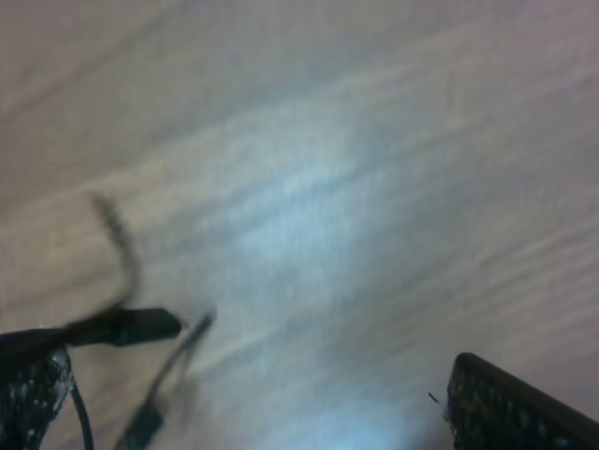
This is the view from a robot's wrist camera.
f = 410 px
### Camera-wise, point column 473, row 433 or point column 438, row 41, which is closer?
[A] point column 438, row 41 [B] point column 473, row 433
B

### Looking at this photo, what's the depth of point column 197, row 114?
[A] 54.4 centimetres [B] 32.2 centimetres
B

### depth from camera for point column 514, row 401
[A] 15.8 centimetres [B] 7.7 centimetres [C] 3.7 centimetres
B

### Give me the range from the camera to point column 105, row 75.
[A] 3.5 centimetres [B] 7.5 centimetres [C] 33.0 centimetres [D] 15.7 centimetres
C

